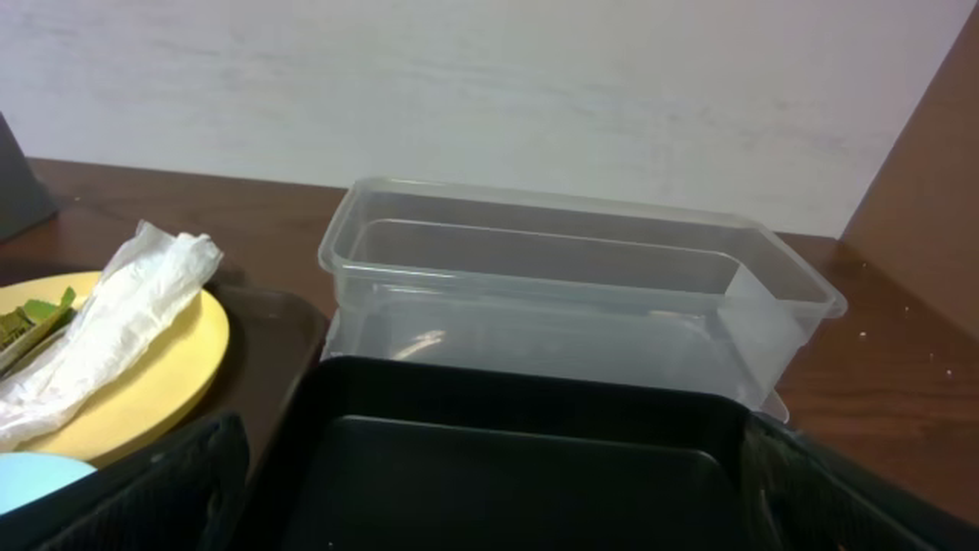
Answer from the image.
Aim at the light blue bowl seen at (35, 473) image vertical direction = Down
the light blue bowl approach depth from the jaw tips = 78 mm
L/R of the light blue bowl w.r.t. gripper = Left
